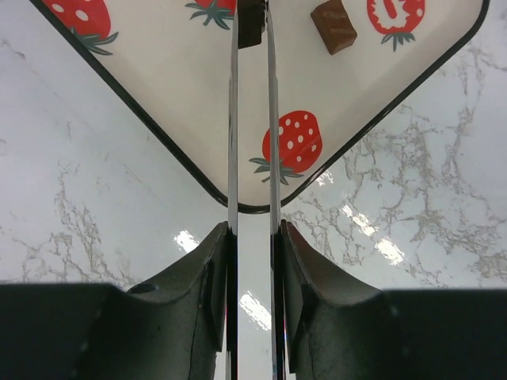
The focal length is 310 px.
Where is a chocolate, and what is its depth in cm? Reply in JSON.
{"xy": [329, 16], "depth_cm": 22.7}
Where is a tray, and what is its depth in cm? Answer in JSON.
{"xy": [161, 53], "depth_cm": 23.7}
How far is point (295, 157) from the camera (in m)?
0.246
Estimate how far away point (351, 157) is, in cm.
25.4
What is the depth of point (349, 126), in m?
0.247
